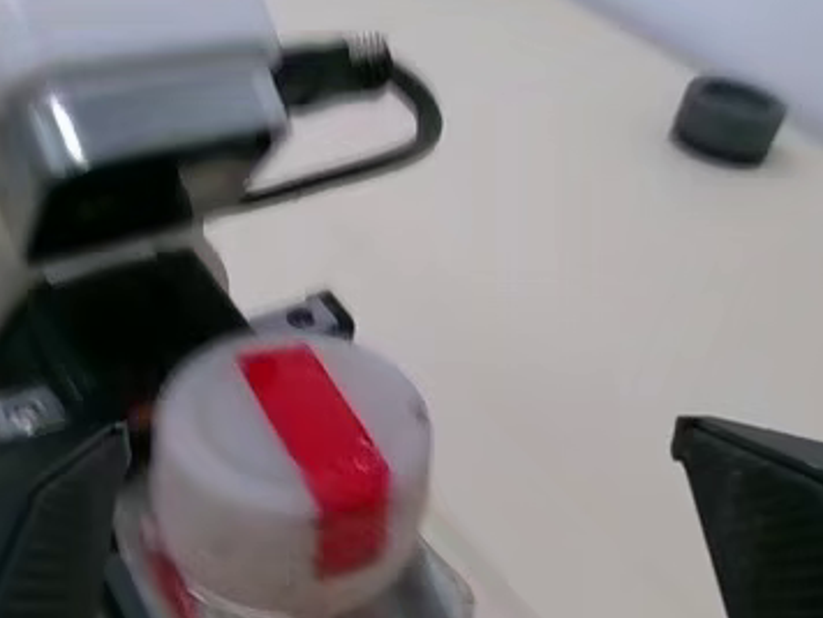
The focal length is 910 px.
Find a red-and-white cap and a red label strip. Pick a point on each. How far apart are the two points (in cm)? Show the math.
Red-and-white cap: at (290, 473), depth ≈ 11.9 cm
Red label strip: at (347, 473), depth ≈ 11.9 cm
Difference in the image plane ≈ 0.8 cm
Depth difference = 11.9 - 11.9 = 0.0 cm
Distance = sqrt(difference in the image plane^2 + depth difference^2) = sqrt(0.8^2 + 0.0^2) = 0.8 cm
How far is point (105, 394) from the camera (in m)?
0.169
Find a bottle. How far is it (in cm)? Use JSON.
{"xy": [285, 570], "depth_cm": 12.2}
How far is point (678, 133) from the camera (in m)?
0.595
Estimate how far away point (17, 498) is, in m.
0.076
